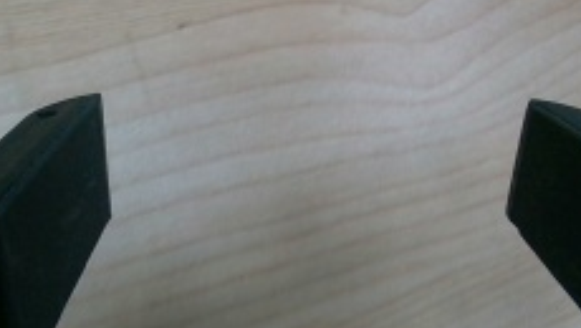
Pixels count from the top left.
Q: Let me know the depth of the spot at column 11, row 261. Report lengths in inches. Roughly is fine. Use a full sentence.
A: The spot at column 11, row 261 appears at a camera distance of 3 inches.
Q: Between the spot at column 281, row 243 and the spot at column 466, row 11, what's the distance, in inches? Roughly is fine. Use a full sentence.
A: The estimated distance from the spot at column 466, row 11 to the spot at column 281, row 243 is 4 inches.
Q: Is the spot at column 281, row 243 less than 4 inches away from where the picture was taken? Reply YES or NO.
A: NO.
Q: Identify whichever of the spot at column 468, row 18 and the spot at column 8, row 268 lies farther from the camera. Use a full sentence.
A: In this photo, of the spot at column 468, row 18 and the spot at column 8, row 268, the more distant one is the spot at column 468, row 18.
